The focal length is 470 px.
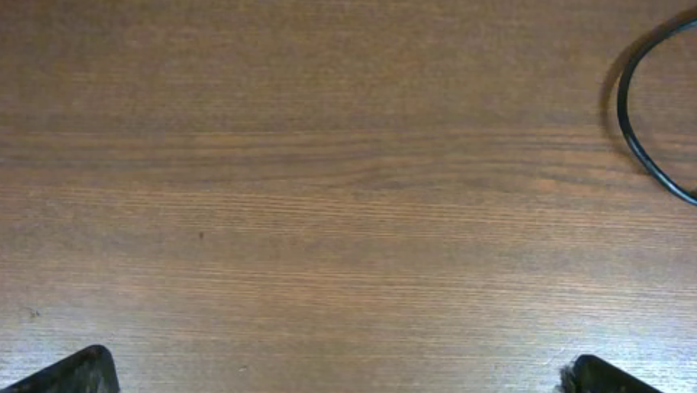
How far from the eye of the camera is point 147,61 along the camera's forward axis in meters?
0.30

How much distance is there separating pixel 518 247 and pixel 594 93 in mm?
111

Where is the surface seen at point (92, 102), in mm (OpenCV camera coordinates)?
(-164, -60, 302)

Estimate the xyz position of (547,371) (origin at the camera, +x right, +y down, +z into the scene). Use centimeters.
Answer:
(13.1, 11.6, 30.6)

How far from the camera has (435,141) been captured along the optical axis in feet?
0.99

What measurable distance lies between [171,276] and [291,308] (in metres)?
0.08

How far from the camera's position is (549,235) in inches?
11.99

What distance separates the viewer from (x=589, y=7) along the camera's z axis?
0.992 ft

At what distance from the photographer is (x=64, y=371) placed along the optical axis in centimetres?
7.8

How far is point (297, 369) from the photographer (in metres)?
0.31

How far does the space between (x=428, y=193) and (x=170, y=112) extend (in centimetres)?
17.3

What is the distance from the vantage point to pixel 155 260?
0.30 meters

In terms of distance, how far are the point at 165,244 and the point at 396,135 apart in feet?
0.54

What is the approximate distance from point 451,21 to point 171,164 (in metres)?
0.20

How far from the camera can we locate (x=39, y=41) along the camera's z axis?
30.2 centimetres

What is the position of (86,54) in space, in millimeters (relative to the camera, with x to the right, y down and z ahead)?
(-167, -91, 302)

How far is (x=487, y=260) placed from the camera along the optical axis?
305 millimetres
